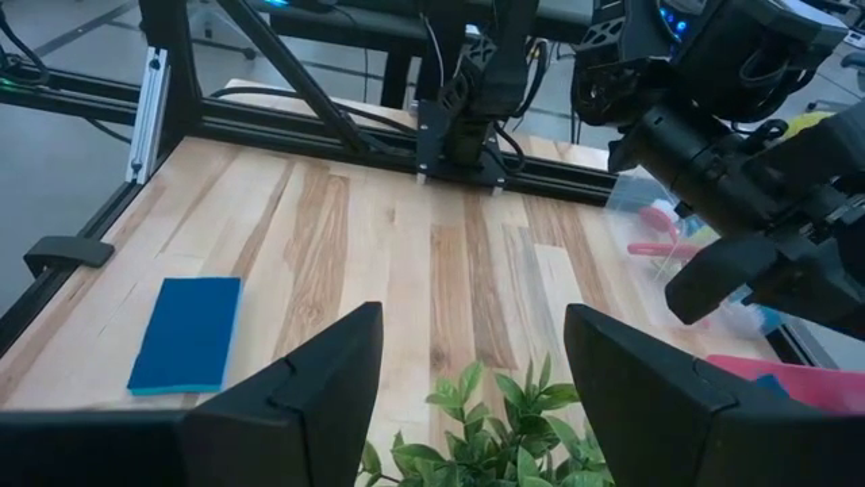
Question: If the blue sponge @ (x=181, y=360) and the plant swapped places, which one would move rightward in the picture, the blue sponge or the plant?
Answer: The blue sponge.

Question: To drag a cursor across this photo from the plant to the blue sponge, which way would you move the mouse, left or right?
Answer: Left.

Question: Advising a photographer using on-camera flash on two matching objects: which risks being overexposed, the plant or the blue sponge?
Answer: The plant.

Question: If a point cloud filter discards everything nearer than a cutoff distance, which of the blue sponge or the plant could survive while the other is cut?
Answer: The blue sponge.

